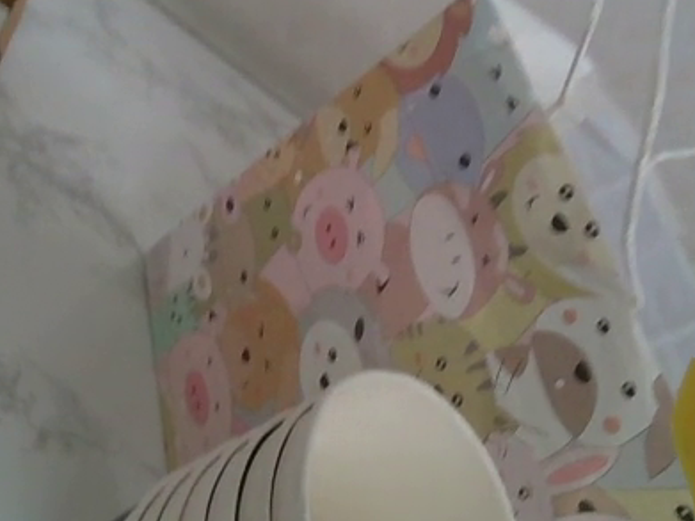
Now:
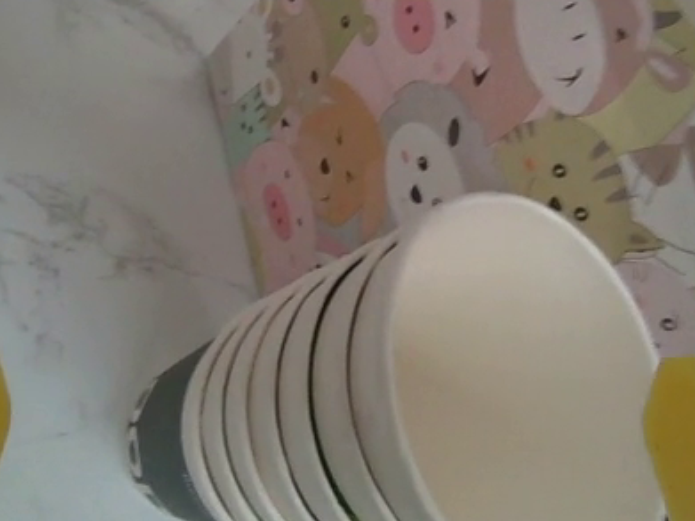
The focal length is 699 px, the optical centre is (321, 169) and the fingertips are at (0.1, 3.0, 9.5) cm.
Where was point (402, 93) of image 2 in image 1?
[318, 295]
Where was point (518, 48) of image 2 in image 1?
[412, 265]
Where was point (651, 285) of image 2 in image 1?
[510, 460]
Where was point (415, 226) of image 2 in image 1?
[327, 395]
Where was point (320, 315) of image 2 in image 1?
[244, 473]
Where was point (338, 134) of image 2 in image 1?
[260, 327]
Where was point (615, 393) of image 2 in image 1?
out of view
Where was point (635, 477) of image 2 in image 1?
out of view
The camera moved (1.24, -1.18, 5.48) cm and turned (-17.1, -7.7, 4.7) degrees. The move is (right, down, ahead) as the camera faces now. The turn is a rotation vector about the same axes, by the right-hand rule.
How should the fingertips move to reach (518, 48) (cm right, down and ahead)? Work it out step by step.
Match in image 1: (412, 265)
Lens distortion: small
Corrected for the turn = (412, 265) rotated by (17.1, 7.7, -4.7) degrees = (510, 42)
Parallax in x = 510 − 518 = -8 px, too small to triangulate
Estimated depth ≈ 21.5 cm
Right of the camera = (x − centre x) × depth / focal length = (518 − 321) × 21.5 / 699 = 6.1 cm
Down from the camera = (y − centre y) × depth / focal length = (48 − 169) × 21.5 / 699 = -3.7 cm
Offset = (right, down, depth) − fingertips = (6.1, -3.7, 21.5) − (0.1, 3.0, 9.5) = (6.0, -6.7, 12.0) cm
Between the fingers? no
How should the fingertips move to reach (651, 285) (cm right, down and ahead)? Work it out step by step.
Match in image 1: (510, 460)
Lens distortion: small
Corrected for the turn = (510, 460) rotated by (17.1, 7.7, -4.7) degrees = (613, 225)
Parallax in y = 225 − 285 = -60 px
Pixels from centre = 225 − 169 = 56 px
Depth = (focal length × move down − pixels from centre × move ahead) / parallax = (699 × (-1.18) − 56 × 5.48) / (-60) = (-824.82 − 306.88) / (-60) = -1131.7 / (-60) = 18.9 cm
Right of the camera = (x − centre x) × depth / focal length = (651 − 321) × 18.9 / 699 = 8.9 cm
Down from the camera = (y − centre y) × depth / focal length = (285 − 169) × 18.9 / 699 = 3.1 cm
Offset = (right, down, depth) − fingertips = (8.9, 3.1, 18.9) − (0.1, 3.0, 9.5) = (8.8, 0.1, 9.4) cm
Between the fingers? no
